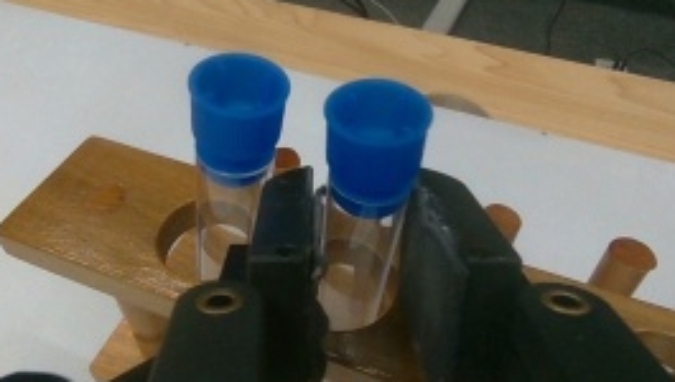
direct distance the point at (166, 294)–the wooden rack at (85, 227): 2.8 centimeters.
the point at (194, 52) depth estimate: 31.1 centimeters.
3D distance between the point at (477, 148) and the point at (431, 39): 12.6 centimeters.
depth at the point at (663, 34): 148.5 centimeters.
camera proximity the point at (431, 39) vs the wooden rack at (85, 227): The wooden rack at (85, 227).
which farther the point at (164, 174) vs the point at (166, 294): The point at (164, 174).
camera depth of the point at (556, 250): 22.5 centimeters.
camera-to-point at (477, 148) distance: 26.3 centimeters.
